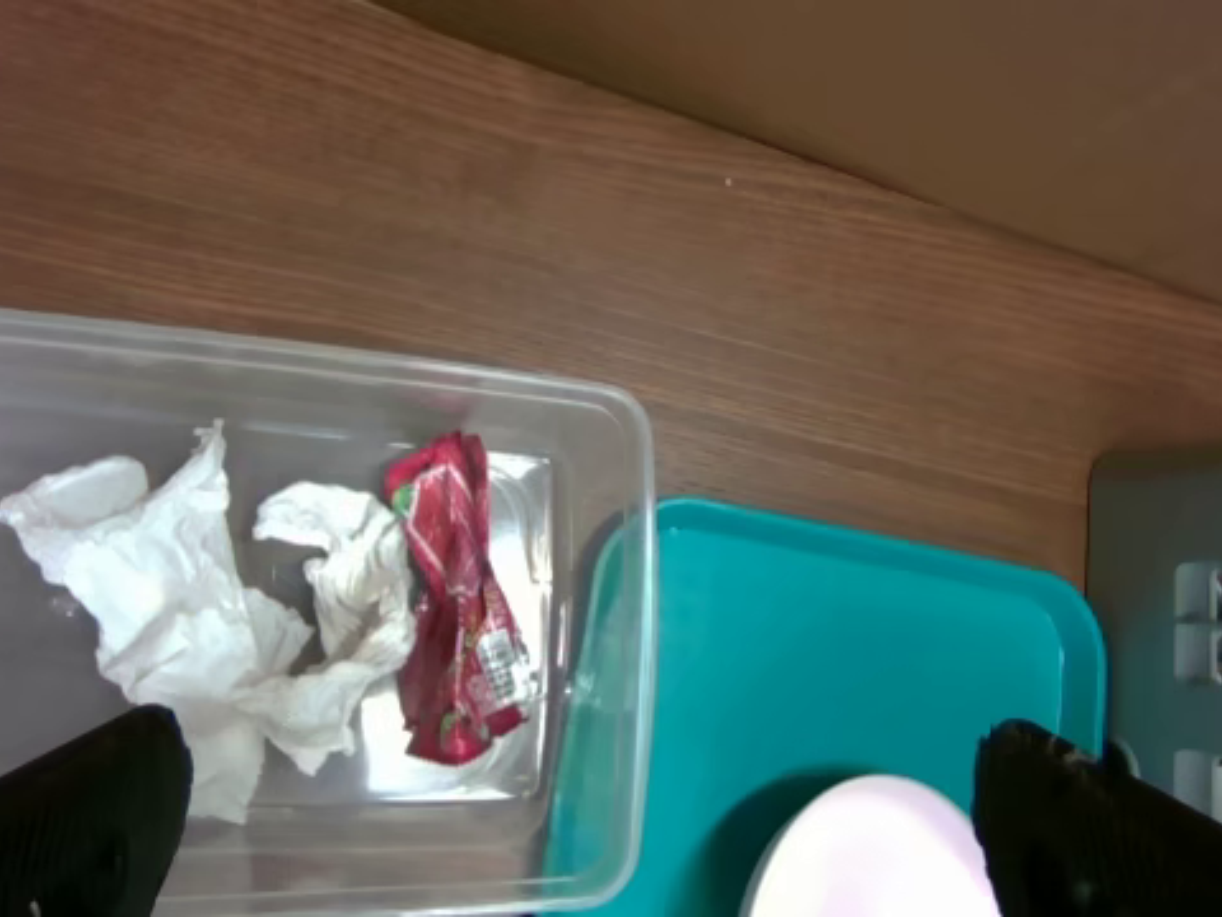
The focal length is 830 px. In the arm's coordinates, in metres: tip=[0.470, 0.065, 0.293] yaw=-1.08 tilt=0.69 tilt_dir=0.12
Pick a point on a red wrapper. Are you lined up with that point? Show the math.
Red wrapper: pixel (467, 673)
Going straight down, the gripper lands at: (406, 647)
Offset right in the image ≈ 0.025 m
Offset up in the image ≈ -0.011 m
Image right, in the arm's axes = (cos(yaw), sin(yaw)) = (cos(-1.08), sin(-1.08)) = (0.471, -0.882)
Image up, in the arm's axes = (-sin(yaw), cos(yaw)) = (0.882, 0.471)
Move = offset right × image right + offset up × image up = 0.025 × (0.471, -0.882) + (-0.011) × (0.882, 0.471) = (0.002, -0.027) m
New position = tip + move = (0.470, 0.065) + (0.002, -0.027) = (0.472, 0.038) m
Distance to move = √(0.002² + (-0.027)²) = 0.027 m
Lined up (within 0.02 m)? 0.027 ≥ 0.02, so no
